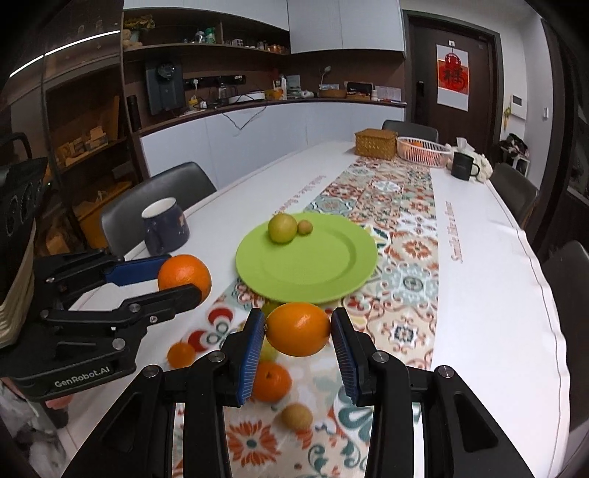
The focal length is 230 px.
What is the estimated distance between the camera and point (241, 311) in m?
0.283

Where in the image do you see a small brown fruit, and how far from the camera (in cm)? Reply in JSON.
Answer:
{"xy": [304, 227], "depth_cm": 38.6}

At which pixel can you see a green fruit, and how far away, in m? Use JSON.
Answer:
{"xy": [282, 228], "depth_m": 0.359}

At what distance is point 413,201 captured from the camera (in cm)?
50.2

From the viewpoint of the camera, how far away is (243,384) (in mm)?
65

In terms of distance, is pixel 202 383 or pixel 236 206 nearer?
pixel 202 383

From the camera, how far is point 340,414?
174 millimetres

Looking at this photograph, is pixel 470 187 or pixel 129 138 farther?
pixel 129 138

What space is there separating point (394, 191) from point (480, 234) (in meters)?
0.254

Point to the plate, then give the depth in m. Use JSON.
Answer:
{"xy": [317, 265], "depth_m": 0.336}

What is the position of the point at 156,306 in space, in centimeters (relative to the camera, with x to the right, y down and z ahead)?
(-8.1, 3.1, 10.9)

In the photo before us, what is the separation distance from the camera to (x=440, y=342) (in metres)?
0.220

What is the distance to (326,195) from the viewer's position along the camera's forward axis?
0.541 metres

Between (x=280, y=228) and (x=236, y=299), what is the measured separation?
0.432 feet

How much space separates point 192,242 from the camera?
416mm

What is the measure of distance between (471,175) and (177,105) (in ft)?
5.305

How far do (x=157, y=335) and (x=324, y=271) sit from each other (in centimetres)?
25.3

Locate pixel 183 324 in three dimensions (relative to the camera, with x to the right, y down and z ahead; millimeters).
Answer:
(-154, 95, 266)

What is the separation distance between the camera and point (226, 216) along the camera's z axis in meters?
0.489

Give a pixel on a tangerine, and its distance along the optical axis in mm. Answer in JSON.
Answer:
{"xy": [271, 381], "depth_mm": 178}

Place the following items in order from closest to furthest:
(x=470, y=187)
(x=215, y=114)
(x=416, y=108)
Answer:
(x=470, y=187)
(x=215, y=114)
(x=416, y=108)
